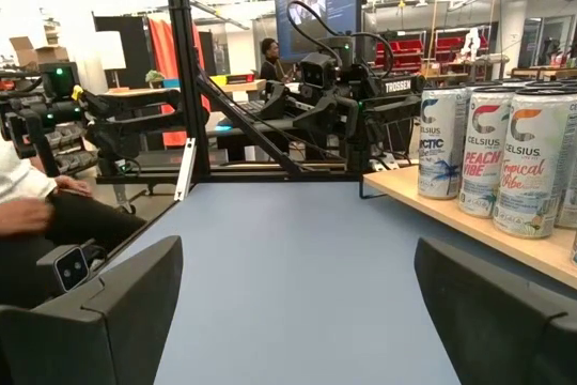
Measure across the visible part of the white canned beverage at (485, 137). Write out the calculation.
Physical span ≈ 16.0 cm
Opposite edges: (470, 214), (495, 87)
Span in the image = √((495 − 470)² + (214 − 87)²) = 129 px
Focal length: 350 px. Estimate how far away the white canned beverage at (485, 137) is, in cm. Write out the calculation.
Depth = focal length × physical span / span in the image = 350 × 16.0 / 129 = 43.4 cm
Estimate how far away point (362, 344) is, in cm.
34.1
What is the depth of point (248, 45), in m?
4.26
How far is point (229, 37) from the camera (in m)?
4.27
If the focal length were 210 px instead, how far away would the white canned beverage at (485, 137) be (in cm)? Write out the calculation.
Depth = focal length × physical span / span in the image = 210 × 16.0 / 129 = 26.0 cm
